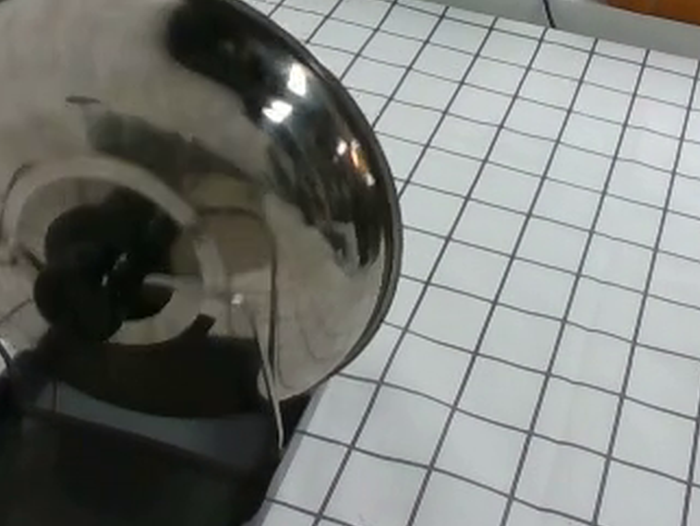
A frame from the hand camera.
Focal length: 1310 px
Prompt: For this photo, is the point at column 173, row 232 or the point at column 664, row 361 closer to the camera?
Response: the point at column 173, row 232

Prompt: distance from camera to the point at column 633, row 166?
Response: 85.1cm

Prompt: The point at column 142, row 84 is how far from the camera?
Response: 43.1cm

Prompt: I want to know how far the point at column 450, row 173 is from the camera.
Response: 81.9cm

Prompt: Which is the more faraway one, the point at column 81, row 14 or the point at column 507, row 175?
Response: the point at column 507, row 175

Prompt: Calculate the distance from the point at column 142, row 84 to the point at column 507, row 175.
Response: 42.7cm

Prompt: Measure how far the point at column 664, row 361 and the point at column 633, row 166 are from each other.
Response: 19.9cm

